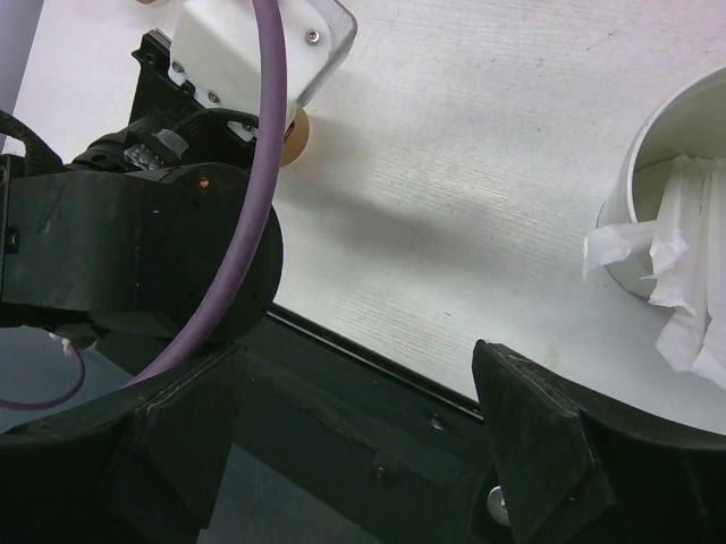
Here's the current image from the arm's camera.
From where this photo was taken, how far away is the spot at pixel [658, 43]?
32.2 cm
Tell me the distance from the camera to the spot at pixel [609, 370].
32.4 cm
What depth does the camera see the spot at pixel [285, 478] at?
43.0 cm
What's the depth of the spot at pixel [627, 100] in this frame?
32.8 cm
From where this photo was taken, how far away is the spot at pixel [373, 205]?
40.5 cm
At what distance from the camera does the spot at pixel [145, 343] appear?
50.6 cm
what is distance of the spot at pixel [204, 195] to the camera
12.8 cm
